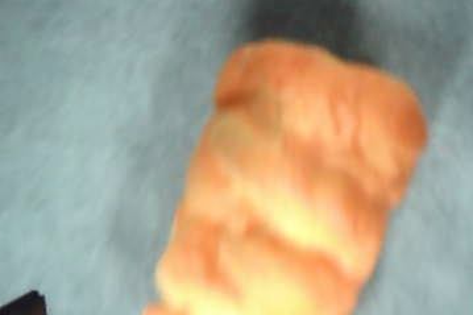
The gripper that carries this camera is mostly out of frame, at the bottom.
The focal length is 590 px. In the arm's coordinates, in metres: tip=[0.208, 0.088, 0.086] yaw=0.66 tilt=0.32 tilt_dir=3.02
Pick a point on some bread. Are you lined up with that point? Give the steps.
Bread: at (279, 286)
Going straight down, the gripper lands at: (286, 276)
Gap right in the picture: about -0.002 m
Gap up in the picture: about -0.002 m
Picture right, in the arm's axes = (cos(yaw), sin(yaw)) = (cos(0.66), sin(0.66)) = (0.790, 0.613)
Picture up, in the arm's axes = (-sin(yaw), cos(yaw)) = (-0.613, 0.790)
Move = gap right * picture right + gap up * picture up = -0.002 * (0.790, 0.613) + (-0.002) * (-0.613, 0.790) = (0.000, -0.003) m
Target = tip + move = (0.208, 0.088) + (0.000, -0.003) = (0.208, 0.085) m
Distance to move = sqrt(0.000^2 + (-0.003)^2) = 0.003 m
Lined up (within 0.02 m)? 0.003 < 0.02, so yes
